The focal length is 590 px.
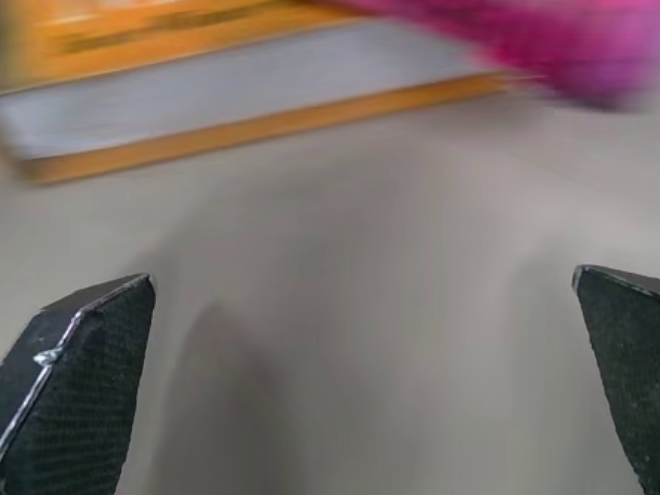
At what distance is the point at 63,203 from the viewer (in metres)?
0.13

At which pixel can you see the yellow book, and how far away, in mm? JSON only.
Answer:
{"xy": [212, 79], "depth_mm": 121}

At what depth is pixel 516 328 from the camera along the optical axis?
0.11 m

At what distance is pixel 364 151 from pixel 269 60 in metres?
0.03

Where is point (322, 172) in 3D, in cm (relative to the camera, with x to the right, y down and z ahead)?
(-0.2, -1.6, 12.6)

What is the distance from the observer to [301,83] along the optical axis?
12.5cm

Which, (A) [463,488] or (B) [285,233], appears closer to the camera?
(A) [463,488]

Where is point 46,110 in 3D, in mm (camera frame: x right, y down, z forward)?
(-59, -29, 119)

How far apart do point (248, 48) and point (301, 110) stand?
20mm

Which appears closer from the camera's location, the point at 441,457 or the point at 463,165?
the point at 441,457

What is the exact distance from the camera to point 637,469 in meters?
0.08

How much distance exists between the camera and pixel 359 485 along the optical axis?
0.09 m

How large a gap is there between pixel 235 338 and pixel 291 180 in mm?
37

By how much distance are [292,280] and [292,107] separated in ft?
0.13

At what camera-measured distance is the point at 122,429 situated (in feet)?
0.29

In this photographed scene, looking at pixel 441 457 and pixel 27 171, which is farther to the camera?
pixel 27 171

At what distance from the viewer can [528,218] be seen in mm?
117

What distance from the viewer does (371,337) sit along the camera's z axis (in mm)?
109
